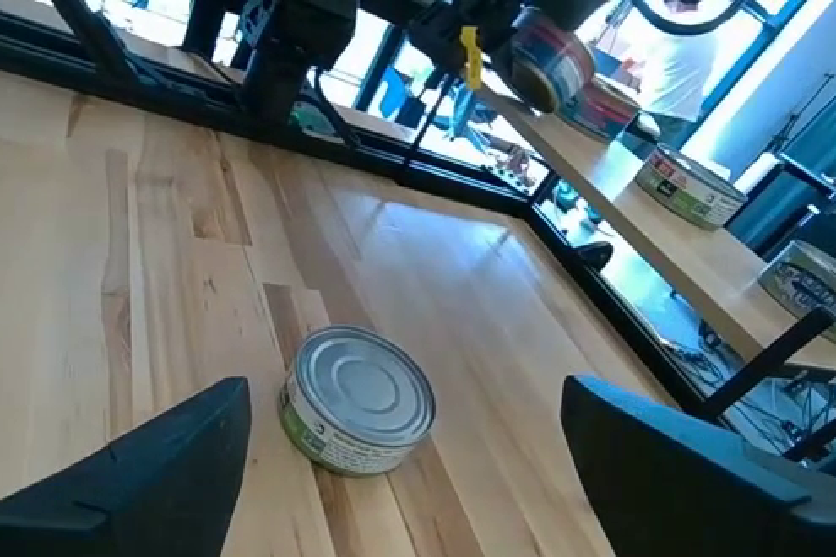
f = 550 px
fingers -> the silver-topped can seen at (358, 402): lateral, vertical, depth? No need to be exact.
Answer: 0.01 metres left; 0.10 metres down; 0.16 metres forward
